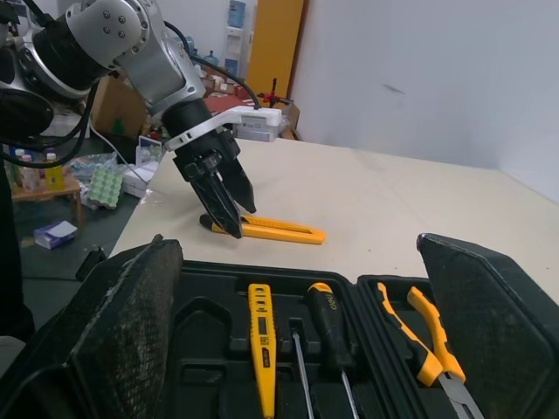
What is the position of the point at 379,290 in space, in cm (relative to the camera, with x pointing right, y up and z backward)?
(8.8, -7.1, -29.6)

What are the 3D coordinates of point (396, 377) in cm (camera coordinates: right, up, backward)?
(7.8, -11.2, -22.3)

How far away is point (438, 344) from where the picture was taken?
0.254 metres

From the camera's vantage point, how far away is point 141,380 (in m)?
0.065

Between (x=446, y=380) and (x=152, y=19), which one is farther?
(x=152, y=19)

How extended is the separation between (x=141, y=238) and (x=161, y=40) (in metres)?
0.182

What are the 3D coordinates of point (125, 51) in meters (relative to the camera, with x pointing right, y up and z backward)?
(-0.128, 0.131, -0.284)

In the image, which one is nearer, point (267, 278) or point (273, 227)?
point (267, 278)

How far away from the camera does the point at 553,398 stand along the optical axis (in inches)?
2.14

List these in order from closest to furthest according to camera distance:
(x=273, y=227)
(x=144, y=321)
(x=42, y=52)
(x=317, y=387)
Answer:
(x=144, y=321) < (x=317, y=387) < (x=42, y=52) < (x=273, y=227)

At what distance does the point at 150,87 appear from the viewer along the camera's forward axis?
0.306m

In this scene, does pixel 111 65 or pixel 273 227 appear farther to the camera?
pixel 273 227

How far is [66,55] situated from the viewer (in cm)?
27.7

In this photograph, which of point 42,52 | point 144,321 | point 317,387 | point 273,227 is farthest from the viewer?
point 273,227

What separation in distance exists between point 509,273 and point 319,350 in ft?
0.639

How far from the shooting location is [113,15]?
0.858 feet

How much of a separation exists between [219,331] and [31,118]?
0.797 feet

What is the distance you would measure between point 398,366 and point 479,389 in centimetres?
17.7

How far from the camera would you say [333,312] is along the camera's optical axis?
0.262m

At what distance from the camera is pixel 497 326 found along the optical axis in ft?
0.213

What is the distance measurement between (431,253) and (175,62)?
28.5 centimetres

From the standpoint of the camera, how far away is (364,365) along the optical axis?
9.12 inches

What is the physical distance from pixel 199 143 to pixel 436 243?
0.267 metres
